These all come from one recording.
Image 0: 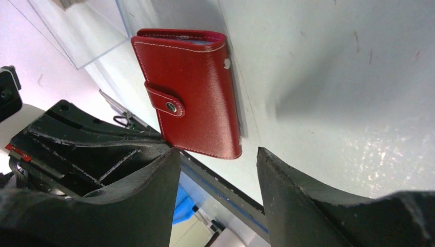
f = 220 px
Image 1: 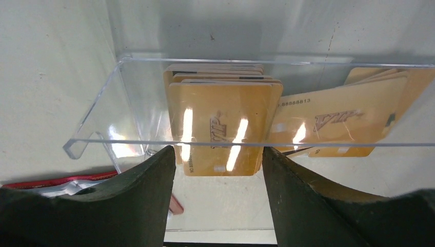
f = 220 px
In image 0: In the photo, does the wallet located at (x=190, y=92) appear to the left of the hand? Yep.
